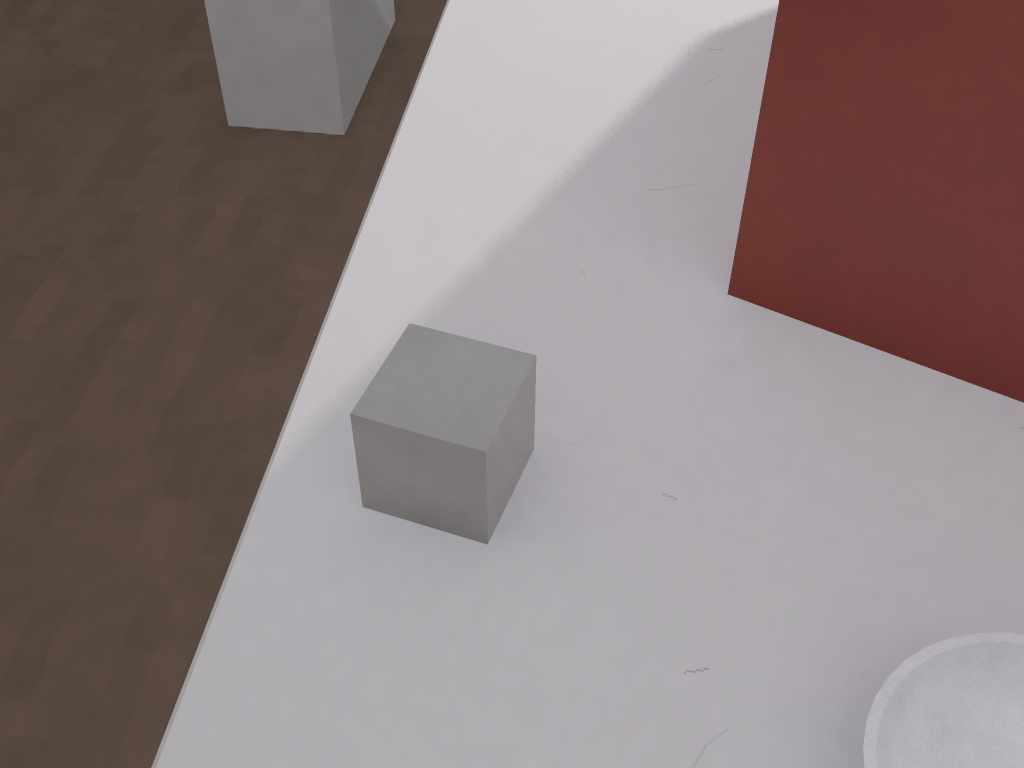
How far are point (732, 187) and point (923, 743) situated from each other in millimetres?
257

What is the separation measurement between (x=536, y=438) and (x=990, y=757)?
0.164m

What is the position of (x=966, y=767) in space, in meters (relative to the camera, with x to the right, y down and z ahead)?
(0.117, 0.099, 0.299)

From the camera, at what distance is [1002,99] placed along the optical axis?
13.32 inches

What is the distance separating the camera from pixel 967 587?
34.4 centimetres

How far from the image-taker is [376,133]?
6.512 feet

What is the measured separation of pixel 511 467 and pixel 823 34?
164 mm

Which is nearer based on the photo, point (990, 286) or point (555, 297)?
point (990, 286)

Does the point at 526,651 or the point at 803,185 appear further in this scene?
the point at 803,185

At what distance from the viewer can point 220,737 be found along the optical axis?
0.308 meters

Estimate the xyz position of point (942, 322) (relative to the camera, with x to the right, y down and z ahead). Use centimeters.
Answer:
(14.7, -2.1, 39.6)

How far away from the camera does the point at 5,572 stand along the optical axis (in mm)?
1329

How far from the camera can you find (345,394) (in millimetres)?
400

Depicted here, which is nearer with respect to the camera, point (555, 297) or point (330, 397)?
point (330, 397)

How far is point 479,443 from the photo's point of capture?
327 millimetres

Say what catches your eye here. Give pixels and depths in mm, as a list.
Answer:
- cube (445,431): 330 mm

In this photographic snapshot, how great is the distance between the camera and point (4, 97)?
6.767ft

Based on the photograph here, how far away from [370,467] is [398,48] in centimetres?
196.7
